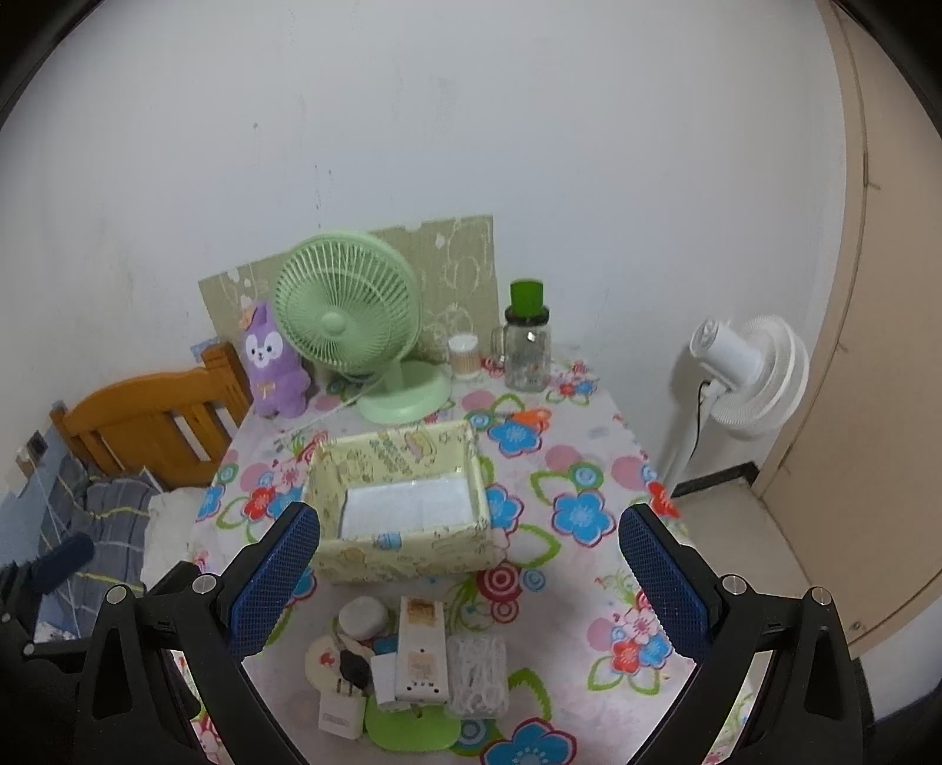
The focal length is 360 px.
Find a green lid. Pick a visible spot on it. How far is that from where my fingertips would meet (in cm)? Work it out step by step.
Where the fingertips would meet: at (471, 503), depth ≈ 12.9 cm
Green lid: at (527, 297), depth ≈ 52.4 cm
Ahead = object depth - fingertip depth = 52.4 - 12.9 = 39.5 cm
Right of the fingertips ≈ 8.7 cm
Down from the fingertips ≈ -19.5 cm
Straight-line distance = sqrt(ahead^2 + right^2 + down^2) = sqrt(39.5^2 + 8.7^2 + (-19.5)^2) = 44.9 cm
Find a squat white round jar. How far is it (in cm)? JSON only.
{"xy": [362, 615], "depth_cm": 32.1}
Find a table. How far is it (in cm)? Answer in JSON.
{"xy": [582, 565], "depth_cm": 36.1}
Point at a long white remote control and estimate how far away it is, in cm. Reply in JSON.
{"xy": [420, 651], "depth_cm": 26.6}
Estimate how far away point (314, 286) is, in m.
0.399
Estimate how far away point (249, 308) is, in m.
0.595
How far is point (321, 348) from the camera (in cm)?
46.2
